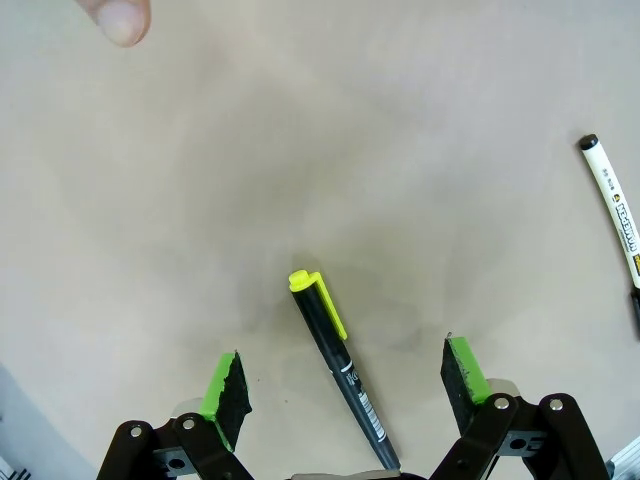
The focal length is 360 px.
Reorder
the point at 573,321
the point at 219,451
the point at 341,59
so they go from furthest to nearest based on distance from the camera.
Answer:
the point at 573,321 > the point at 341,59 > the point at 219,451

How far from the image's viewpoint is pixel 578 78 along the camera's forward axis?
0.12 meters

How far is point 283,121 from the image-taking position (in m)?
0.14

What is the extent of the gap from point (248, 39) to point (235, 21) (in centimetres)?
1.1

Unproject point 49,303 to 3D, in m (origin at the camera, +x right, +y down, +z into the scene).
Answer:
(-0.162, 0.036, 0.174)

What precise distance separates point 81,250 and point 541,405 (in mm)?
210

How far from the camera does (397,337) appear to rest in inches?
6.33

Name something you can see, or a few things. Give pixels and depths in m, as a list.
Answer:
- marker [615,205]: 0.129 m

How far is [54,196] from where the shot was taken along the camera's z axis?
15.5 centimetres

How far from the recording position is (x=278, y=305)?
0.16m

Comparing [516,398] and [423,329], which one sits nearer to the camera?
[516,398]

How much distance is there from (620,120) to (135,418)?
1.050ft

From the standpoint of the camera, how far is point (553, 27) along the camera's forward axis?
0.382ft

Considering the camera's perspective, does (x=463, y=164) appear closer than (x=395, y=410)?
Yes

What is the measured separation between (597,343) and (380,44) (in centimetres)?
19.1

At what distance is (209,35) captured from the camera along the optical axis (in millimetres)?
130

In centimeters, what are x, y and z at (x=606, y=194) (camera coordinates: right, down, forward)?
(13.4, -2.3, 13.0)

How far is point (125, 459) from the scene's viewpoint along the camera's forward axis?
7.6 cm
